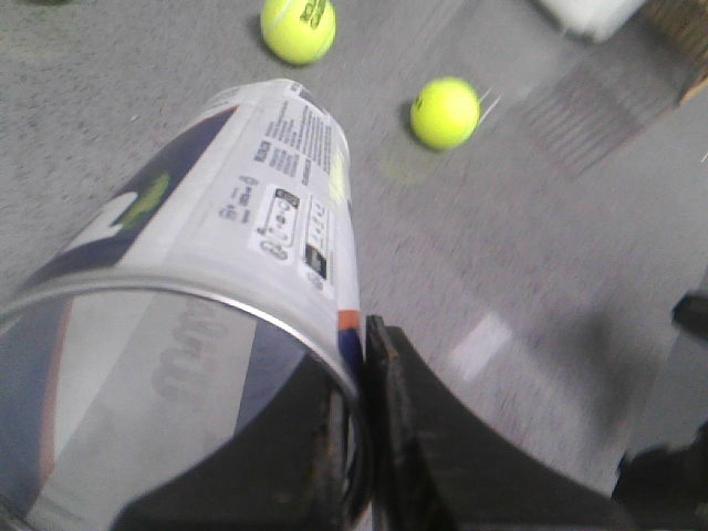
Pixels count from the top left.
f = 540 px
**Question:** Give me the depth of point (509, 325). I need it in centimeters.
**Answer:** about 45.3 centimeters

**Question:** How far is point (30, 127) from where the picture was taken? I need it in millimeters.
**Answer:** about 327 millimeters

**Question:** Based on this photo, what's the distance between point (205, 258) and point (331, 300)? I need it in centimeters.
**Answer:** about 2.7 centimeters

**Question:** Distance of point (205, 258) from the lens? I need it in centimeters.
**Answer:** about 9.3 centimeters

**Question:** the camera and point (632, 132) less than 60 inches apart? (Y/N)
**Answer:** Y

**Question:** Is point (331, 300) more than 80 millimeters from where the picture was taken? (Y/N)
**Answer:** Y

